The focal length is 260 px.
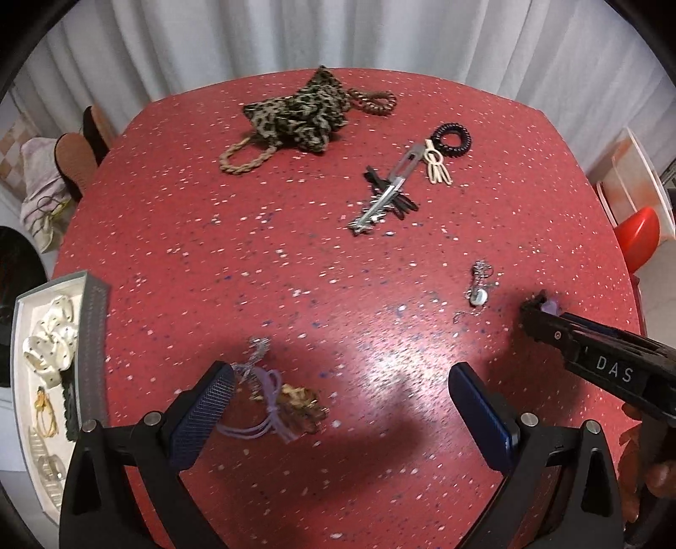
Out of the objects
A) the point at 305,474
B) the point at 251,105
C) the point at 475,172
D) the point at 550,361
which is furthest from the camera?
the point at 475,172

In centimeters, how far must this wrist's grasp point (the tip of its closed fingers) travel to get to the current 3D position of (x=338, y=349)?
2.9

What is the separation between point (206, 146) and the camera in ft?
0.75

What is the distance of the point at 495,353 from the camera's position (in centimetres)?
15.8

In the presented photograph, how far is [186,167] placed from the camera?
21.7 centimetres

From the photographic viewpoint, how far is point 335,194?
200 millimetres

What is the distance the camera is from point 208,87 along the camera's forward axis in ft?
0.96

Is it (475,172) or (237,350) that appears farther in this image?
(475,172)

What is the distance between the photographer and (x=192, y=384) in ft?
0.48

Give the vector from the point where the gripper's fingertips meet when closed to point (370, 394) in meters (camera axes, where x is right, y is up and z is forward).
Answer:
(0.018, -0.029, 0.019)

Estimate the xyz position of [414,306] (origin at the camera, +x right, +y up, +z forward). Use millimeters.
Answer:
(49, -11, 169)

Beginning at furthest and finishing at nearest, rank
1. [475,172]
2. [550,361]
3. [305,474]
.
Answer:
[475,172]
[550,361]
[305,474]

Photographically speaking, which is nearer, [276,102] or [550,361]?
[550,361]

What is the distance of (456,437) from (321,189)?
210 millimetres

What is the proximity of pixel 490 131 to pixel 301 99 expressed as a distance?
0.776ft

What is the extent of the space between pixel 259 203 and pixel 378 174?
10.4 cm

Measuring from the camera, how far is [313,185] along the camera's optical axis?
20.4cm

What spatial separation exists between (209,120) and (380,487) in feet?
1.34

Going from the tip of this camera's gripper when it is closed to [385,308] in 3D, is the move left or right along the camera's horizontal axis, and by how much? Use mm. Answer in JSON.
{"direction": "right", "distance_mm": 29}

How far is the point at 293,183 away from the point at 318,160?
3.6cm

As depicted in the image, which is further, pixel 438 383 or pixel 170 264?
pixel 170 264

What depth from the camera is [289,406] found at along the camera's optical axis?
0.14 meters

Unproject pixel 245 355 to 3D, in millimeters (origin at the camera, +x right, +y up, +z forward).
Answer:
(-62, -42, 156)

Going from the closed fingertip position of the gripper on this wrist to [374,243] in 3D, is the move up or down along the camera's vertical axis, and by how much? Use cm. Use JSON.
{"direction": "up", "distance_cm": 6.8}

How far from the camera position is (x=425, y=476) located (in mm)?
130

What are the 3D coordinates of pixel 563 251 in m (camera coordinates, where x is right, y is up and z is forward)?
(0.225, 0.038, 0.190)
